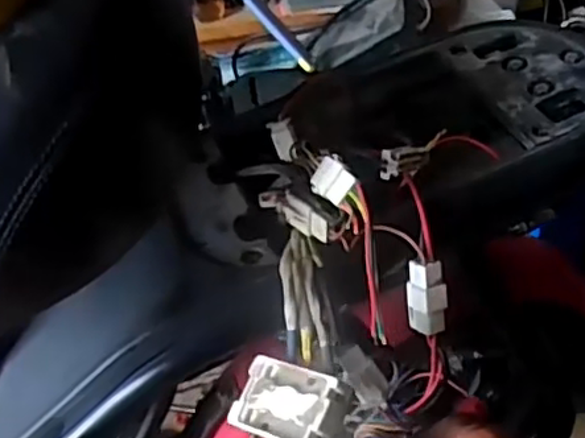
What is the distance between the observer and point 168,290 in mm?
422

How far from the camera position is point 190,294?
42.5 cm

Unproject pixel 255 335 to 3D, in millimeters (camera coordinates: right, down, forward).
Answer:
(-19, 68, 440)

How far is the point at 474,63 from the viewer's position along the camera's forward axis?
1.685ft

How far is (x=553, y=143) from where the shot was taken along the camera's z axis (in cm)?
44.1

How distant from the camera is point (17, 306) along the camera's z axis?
316mm

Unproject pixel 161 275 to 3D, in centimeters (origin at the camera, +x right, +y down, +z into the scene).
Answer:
(-6.7, 3.1, 42.6)

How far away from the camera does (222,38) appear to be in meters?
1.02

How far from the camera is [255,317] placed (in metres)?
0.43

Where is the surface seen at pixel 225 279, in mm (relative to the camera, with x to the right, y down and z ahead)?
(-35, 34, 433)

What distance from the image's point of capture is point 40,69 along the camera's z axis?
0.28 m

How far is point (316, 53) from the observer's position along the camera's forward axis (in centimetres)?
93.6
